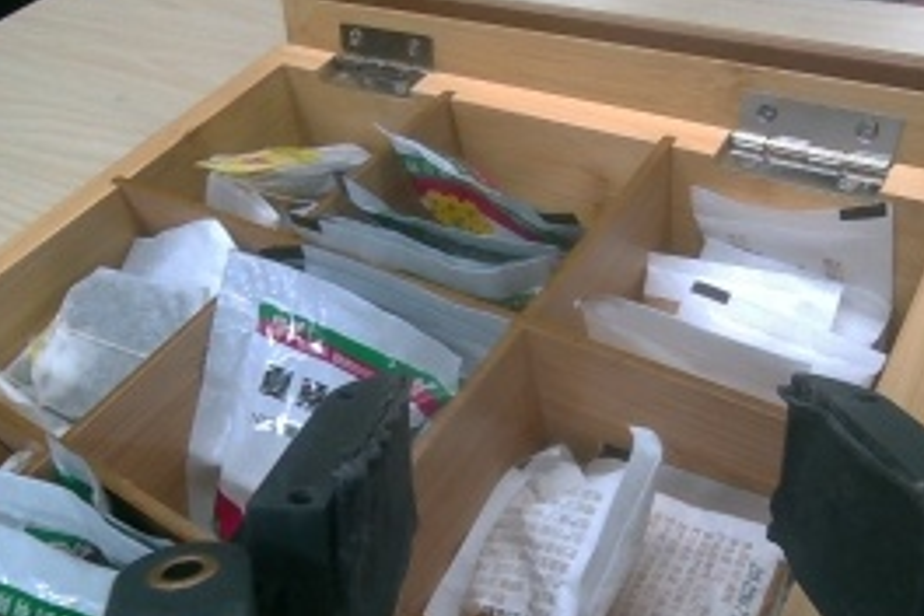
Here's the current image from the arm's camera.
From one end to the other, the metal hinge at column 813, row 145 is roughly 3.8 centimeters.
